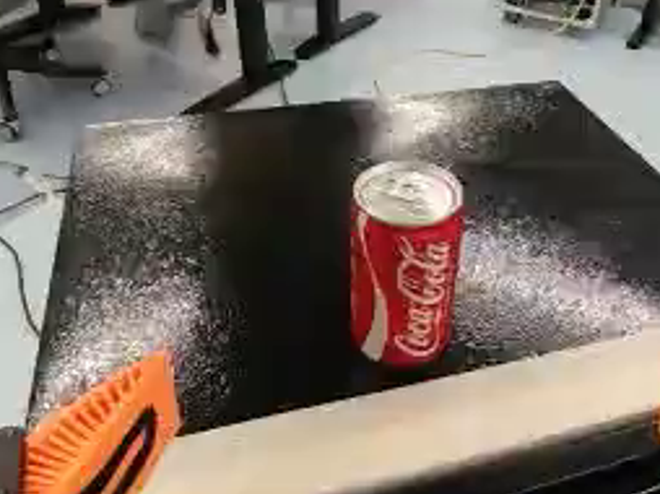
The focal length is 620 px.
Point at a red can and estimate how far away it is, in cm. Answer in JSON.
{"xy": [406, 204], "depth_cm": 30.4}
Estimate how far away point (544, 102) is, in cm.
62.4
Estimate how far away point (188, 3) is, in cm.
294.5
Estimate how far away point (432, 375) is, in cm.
35.7
